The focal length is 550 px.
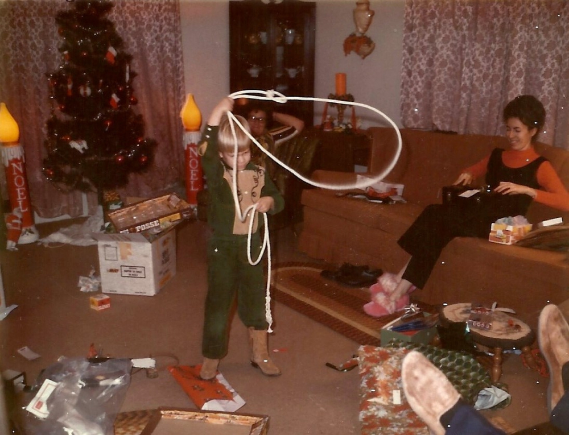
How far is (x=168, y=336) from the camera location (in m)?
2.48

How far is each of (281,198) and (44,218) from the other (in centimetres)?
283

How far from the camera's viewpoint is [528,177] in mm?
2600

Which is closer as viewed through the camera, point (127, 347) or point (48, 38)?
point (127, 347)

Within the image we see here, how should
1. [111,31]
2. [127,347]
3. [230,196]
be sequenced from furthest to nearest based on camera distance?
1. [111,31]
2. [127,347]
3. [230,196]

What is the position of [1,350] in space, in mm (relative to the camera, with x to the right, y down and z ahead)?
(-1202, 565, 2334)

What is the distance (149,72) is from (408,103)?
1.98 meters

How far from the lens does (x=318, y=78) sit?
4.72 metres

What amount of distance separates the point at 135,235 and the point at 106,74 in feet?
4.41

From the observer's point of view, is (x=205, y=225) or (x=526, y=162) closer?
(x=526, y=162)

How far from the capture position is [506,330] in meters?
2.05

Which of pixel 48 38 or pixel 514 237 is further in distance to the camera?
pixel 48 38

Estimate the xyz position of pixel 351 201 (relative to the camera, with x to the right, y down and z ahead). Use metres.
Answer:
(0.39, -0.09, 3.20)

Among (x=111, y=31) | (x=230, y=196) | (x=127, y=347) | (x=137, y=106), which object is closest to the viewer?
(x=230, y=196)

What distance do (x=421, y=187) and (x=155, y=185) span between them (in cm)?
222

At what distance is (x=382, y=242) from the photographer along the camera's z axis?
304 cm

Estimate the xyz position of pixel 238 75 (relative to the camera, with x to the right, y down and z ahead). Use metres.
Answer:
(-0.38, -1.17, 4.53)

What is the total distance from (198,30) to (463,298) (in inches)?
120

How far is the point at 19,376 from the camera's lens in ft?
6.29

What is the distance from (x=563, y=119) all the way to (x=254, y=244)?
2.13 m

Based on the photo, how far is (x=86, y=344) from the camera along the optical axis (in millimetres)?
2391

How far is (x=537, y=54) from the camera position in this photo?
3143 mm

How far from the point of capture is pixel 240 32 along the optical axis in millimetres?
4434
